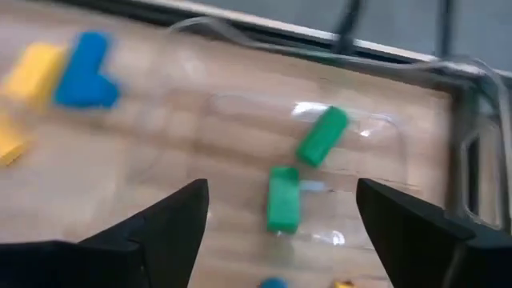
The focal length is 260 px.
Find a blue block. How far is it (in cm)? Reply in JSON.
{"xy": [88, 91], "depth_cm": 26.2}
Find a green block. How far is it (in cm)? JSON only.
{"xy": [283, 204], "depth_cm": 25.1}
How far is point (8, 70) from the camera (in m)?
0.296
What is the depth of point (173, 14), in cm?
30.6
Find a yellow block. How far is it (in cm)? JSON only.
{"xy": [29, 85], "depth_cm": 26.2}
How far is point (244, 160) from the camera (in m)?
0.279
